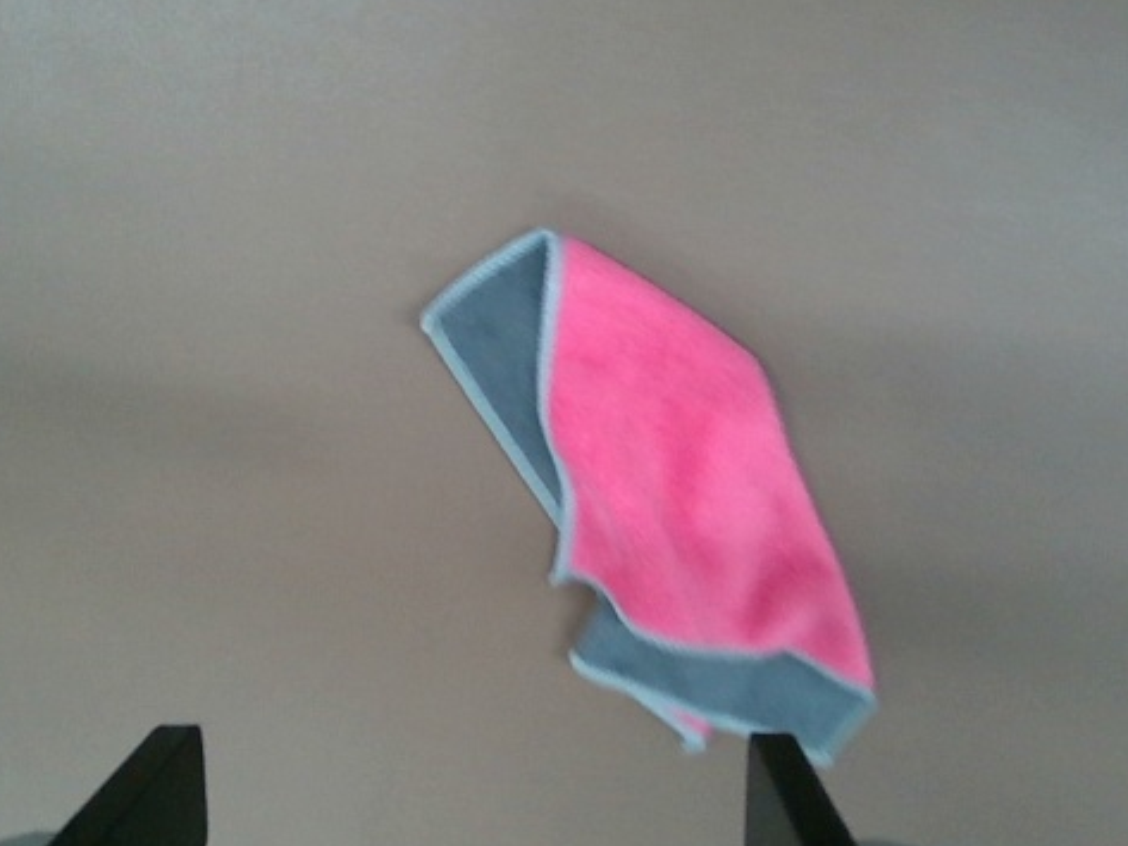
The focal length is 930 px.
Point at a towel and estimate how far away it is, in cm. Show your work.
Location: (637, 423)
Edges: (557, 552), (788, 449)
Size in pixels = √((788 − 557)² + (552 − 449)²) = 253 px
True size ≈ 10.9 cm
Distance from the camera = focal length × true size / size in pixels = 930 × 10.9 / 253 = 40.1 cm
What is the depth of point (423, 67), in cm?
35.5
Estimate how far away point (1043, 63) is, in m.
0.349
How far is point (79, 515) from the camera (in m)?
0.410
